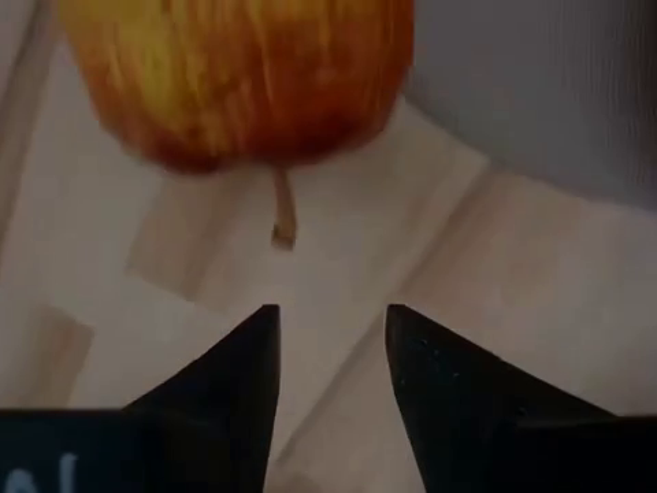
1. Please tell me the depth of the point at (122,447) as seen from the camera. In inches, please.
About 1.3 inches.
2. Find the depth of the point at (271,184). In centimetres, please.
14.8 centimetres, roughly.
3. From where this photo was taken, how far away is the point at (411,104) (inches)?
Approximately 5.6 inches.
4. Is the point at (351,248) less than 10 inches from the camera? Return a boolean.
true
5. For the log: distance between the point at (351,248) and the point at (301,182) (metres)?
I get 0.030 metres.
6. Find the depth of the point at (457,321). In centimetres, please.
Its depth is about 17.5 centimetres.
